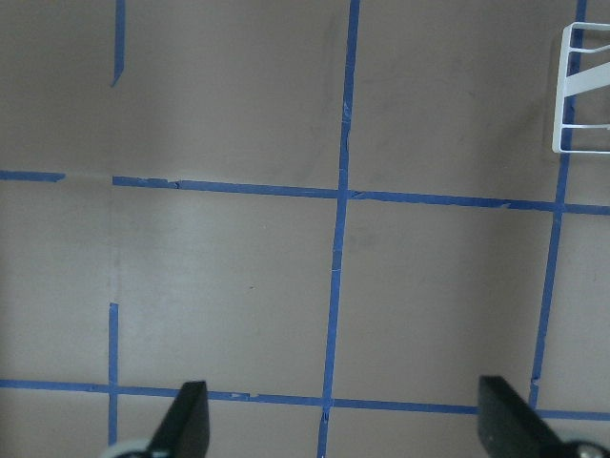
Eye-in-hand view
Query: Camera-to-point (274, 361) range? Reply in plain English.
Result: About 50 centimetres from the camera.
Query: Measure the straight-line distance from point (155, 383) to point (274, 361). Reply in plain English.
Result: Straight line: 14 centimetres.
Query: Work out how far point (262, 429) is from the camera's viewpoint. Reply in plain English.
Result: That's 51 centimetres.
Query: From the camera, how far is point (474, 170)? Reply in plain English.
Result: 48 centimetres.
